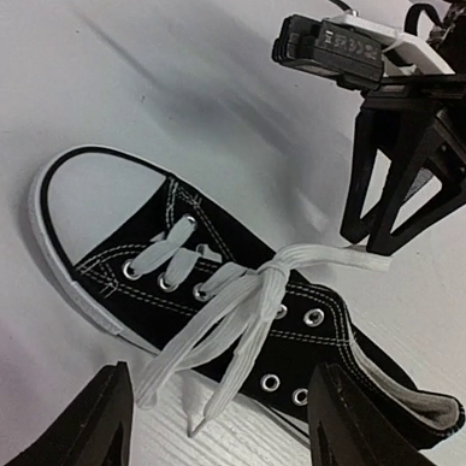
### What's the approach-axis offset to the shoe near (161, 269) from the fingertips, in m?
0.081 m

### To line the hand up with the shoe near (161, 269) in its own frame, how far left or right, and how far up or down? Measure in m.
Left: 0.029 m, down: 0.028 m

